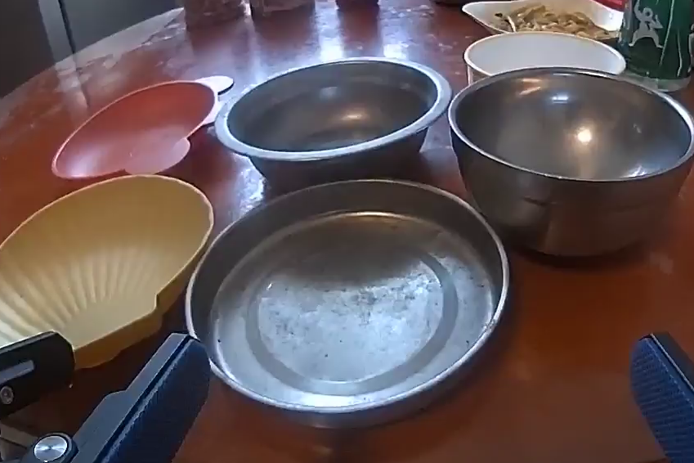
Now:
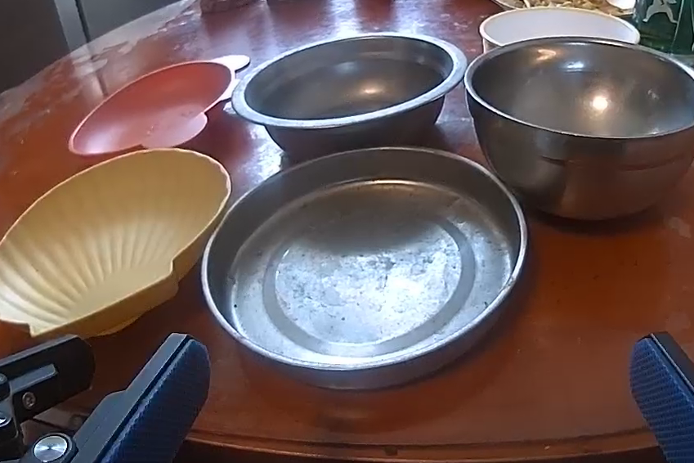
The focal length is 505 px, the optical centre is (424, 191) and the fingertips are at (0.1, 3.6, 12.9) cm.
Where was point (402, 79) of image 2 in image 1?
[386, 104]
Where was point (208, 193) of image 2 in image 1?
[191, 224]
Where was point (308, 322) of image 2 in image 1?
[291, 359]
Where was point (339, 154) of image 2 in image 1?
[322, 185]
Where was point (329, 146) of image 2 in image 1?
[312, 177]
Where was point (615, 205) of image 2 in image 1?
[598, 244]
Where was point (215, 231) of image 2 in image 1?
[198, 265]
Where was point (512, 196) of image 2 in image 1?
[495, 233]
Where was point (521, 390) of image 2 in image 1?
[504, 430]
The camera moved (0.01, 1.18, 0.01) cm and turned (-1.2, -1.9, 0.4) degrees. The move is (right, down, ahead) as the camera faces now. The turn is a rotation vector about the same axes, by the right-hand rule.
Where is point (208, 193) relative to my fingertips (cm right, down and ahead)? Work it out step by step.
Same point in image 1: (191, 224)
Lens distortion: too large to triangulate
Depth ~ 24.7 cm
Right of the camera ~ -11.2 cm
Down from the camera ~ 0.1 cm
From the fingertips = (right, down, depth) - fingertips = (-11.2, 0.1, 24.7) - (0.1, 3.6, 12.9) = (-11.3, -3.5, 11.8) cm
Would the fingertips close on that exact spot? no
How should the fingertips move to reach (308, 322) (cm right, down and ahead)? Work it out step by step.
Same point in image 1: (291, 359)
Lens distortion: too large to triangulate
Depth ~ 19.8 cm
Right of the camera ~ -4.7 cm
Down from the camera ~ 5.4 cm
From the fingertips = (right, down, depth) - fingertips = (-4.7, 5.4, 19.8) - (0.1, 3.6, 12.9) = (-4.8, 1.8, 6.9) cm
Would the fingertips close on that exact spot? no
